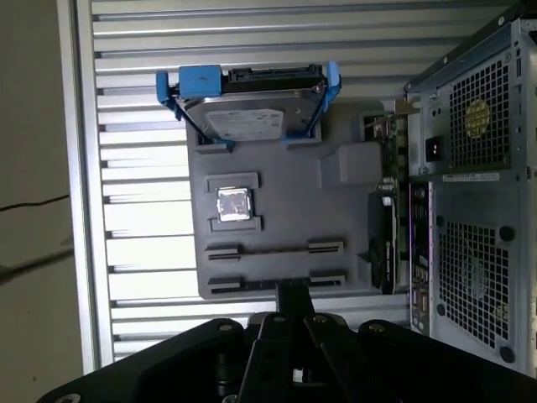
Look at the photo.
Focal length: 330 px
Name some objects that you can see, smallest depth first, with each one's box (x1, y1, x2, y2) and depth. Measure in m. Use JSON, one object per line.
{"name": "hard drive", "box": [157, 62, 341, 147], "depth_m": 0.225}
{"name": "metal computer case", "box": [406, 6, 537, 375], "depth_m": 0.272}
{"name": "silver cpu chip", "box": [216, 188, 252, 222], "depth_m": 0.348}
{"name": "gray plastic tray", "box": [187, 102, 383, 298], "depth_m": 0.361}

